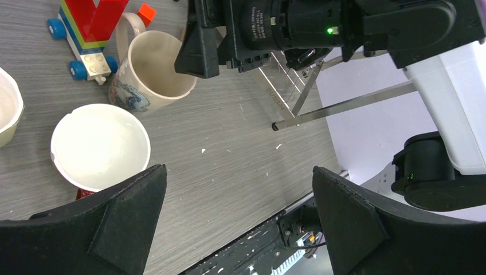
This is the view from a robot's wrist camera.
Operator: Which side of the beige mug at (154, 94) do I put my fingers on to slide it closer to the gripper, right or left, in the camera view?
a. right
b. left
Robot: b.
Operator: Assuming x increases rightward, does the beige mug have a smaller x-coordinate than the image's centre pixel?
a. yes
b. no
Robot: a.
